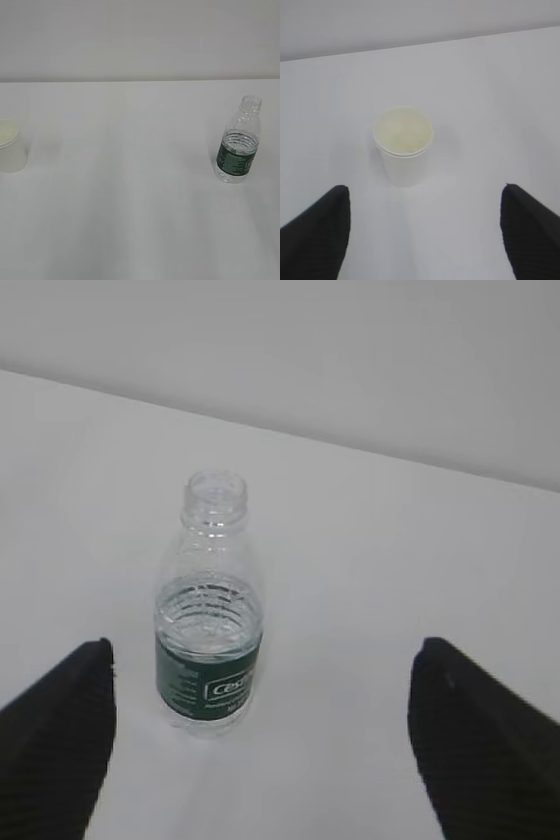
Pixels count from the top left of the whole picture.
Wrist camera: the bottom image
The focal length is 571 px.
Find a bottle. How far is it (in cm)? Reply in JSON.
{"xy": [208, 618], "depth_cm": 29.5}
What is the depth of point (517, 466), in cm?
61.0
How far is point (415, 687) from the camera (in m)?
0.116
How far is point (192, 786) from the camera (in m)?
0.330
